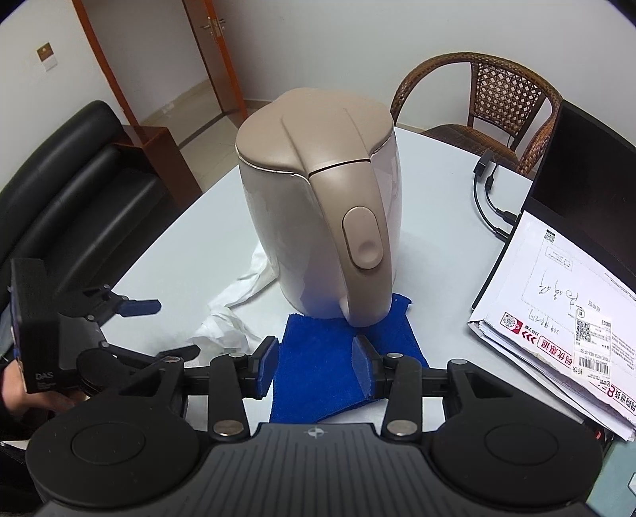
Please identify which of the point at (231, 208) and the point at (370, 186) is nearest the camera. Answer: the point at (370, 186)
Give the pixel coordinates of the blue cloth. Write "NOT_FOUND" for anything that's not in the picture. Answer: (318, 378)
Would you say the point at (79, 283) sits under 200 centimeters away from the camera? Yes or no? Answer: yes
